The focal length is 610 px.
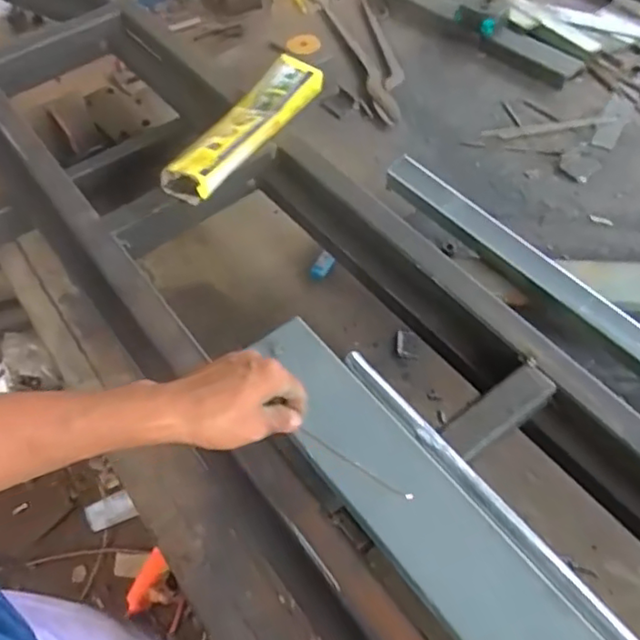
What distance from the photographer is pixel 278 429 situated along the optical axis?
512 mm

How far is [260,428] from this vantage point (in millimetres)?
489

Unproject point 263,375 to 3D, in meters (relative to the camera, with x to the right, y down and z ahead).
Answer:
(-0.045, 0.044, 0.483)

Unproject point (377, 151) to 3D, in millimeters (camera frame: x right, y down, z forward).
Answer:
(100, -294, 1069)

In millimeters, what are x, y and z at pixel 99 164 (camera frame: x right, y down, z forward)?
(-373, -264, 1040)

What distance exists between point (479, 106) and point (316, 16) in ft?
1.64

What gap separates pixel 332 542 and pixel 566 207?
0.69 meters

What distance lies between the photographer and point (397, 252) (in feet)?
2.60

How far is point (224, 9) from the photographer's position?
2.58 m

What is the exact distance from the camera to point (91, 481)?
4.885 ft

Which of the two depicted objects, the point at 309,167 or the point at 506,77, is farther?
the point at 506,77

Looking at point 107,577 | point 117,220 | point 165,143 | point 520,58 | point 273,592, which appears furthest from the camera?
point 107,577

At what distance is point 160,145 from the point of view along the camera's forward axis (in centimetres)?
106.5

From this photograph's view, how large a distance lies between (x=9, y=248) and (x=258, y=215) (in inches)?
16.19

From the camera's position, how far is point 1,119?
38.75 inches

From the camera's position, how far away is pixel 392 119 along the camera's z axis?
44.37 inches

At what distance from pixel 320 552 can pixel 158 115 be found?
942 mm

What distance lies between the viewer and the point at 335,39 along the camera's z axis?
4.317 ft

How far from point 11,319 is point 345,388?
1323 millimetres

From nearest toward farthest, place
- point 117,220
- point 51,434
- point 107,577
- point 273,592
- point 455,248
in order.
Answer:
point 51,434 < point 273,592 < point 117,220 < point 455,248 < point 107,577

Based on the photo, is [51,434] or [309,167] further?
[309,167]

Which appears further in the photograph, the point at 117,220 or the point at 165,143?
the point at 165,143

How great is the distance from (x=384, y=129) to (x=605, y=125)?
0.39 m
